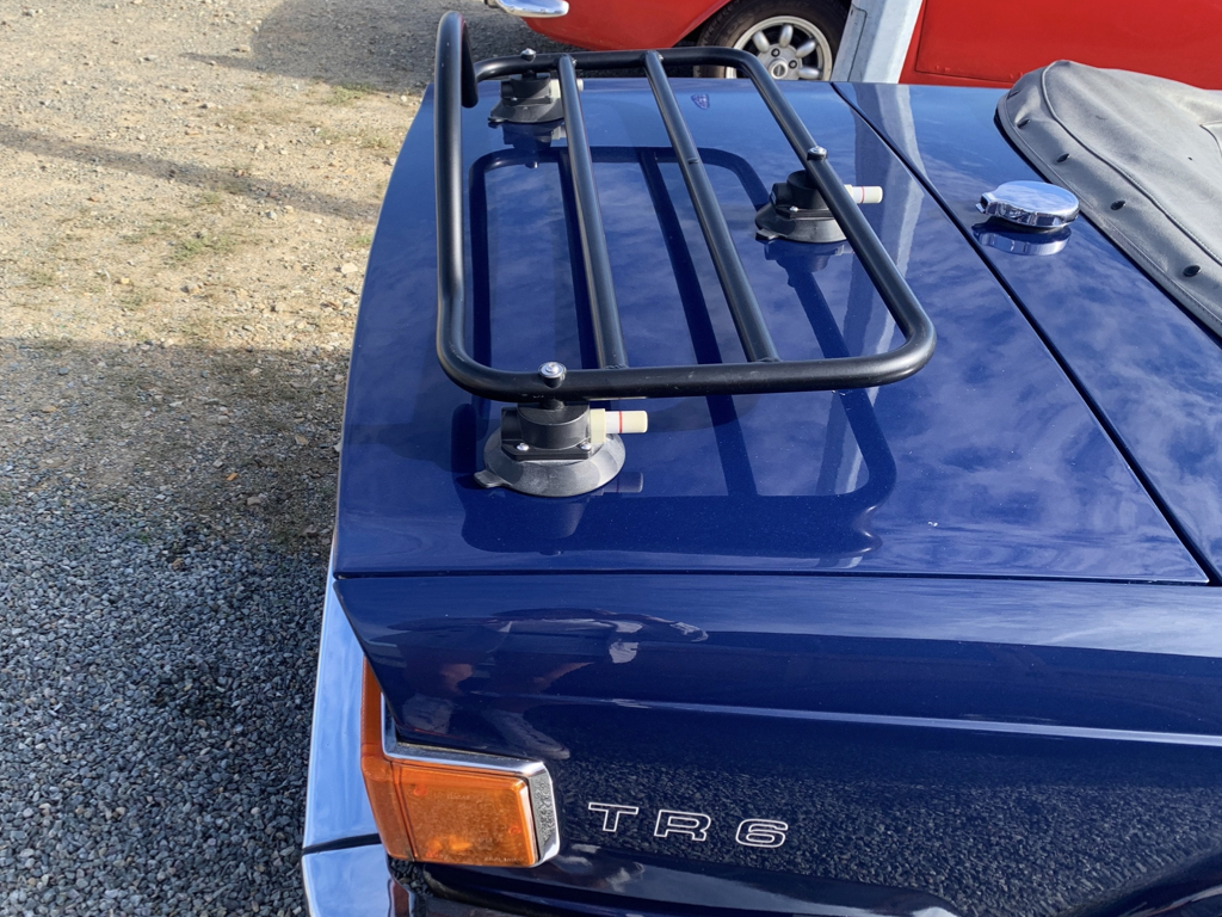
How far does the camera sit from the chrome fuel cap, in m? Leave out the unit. 1.157
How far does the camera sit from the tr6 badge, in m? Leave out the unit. 0.919
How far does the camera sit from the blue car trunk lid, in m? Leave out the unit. 0.936
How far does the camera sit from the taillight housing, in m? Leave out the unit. 0.889
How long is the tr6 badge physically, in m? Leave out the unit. 0.135
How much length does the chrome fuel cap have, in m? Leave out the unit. 0.082
